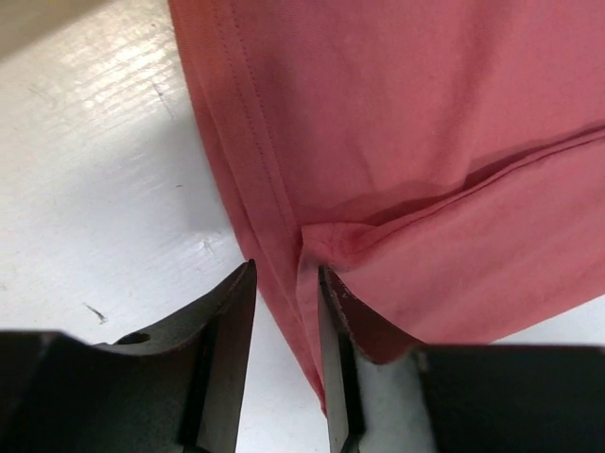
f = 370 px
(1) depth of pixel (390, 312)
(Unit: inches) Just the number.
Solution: 8.1
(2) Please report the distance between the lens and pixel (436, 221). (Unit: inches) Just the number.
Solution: 7.0
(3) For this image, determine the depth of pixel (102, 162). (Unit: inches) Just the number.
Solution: 5.8
